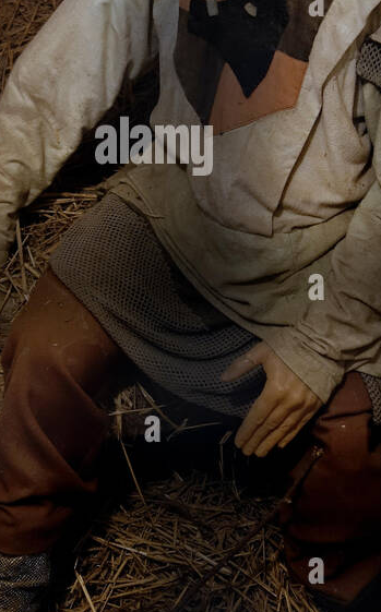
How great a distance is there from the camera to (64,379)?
5.87 feet

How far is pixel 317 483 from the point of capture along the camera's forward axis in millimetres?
1805

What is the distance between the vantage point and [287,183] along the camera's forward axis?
1.71 metres

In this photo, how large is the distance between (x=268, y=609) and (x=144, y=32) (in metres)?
0.88

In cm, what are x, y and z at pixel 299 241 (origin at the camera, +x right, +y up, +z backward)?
(14, 8, -174)

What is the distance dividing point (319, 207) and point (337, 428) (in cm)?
29

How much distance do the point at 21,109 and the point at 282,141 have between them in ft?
1.39

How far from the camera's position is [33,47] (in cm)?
187

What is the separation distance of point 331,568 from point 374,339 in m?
0.36

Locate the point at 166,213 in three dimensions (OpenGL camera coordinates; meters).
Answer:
(-0.03, 0.13, -1.84)

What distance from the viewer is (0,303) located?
198 centimetres

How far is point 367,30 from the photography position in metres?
1.65

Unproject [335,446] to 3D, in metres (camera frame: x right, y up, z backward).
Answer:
(0.19, -0.18, -1.77)

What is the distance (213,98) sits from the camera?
1739mm

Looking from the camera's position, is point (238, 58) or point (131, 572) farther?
point (131, 572)

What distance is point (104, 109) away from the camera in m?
1.90

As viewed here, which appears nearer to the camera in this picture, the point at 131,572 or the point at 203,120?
the point at 203,120

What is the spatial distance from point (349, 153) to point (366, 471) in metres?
0.42

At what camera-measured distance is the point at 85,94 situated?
187 cm

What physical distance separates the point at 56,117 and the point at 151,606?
2.46 feet
